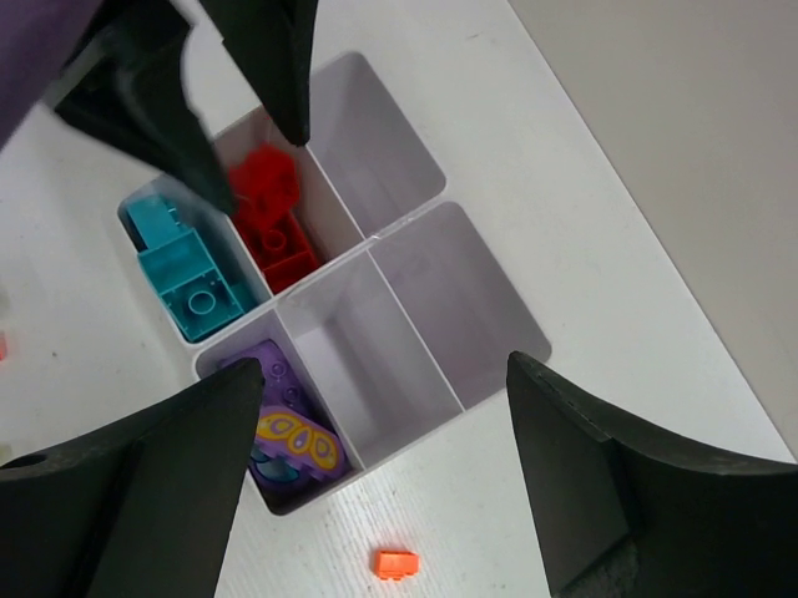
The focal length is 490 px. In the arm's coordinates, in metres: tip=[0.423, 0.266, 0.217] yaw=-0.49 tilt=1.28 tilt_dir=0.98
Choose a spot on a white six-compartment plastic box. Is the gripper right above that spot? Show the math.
White six-compartment plastic box: pixel (397, 335)
Spot straight below the gripper: (327, 420)
Error right in the image: about 0.033 m
Error up in the image: about 0.042 m
Image right, in the arm's axes = (cos(yaw), sin(yaw)) = (cos(-0.49), sin(-0.49)) = (0.882, -0.471)
Image up, in the arm's axes = (-sin(yaw), cos(yaw)) = (0.471, 0.882)
Move = error right * image right + error up * image up = 0.033 * (0.882, -0.471) + 0.042 * (0.471, 0.882) = (0.049, 0.022) m
New position = tip + move = (0.423, 0.266) + (0.049, 0.022) = (0.472, 0.288) m
Distance to move = sqrt(0.049^2 + 0.022^2) = 0.054 m
Lined up (within 0.02 m)? 0.054 >= 0.02, so no
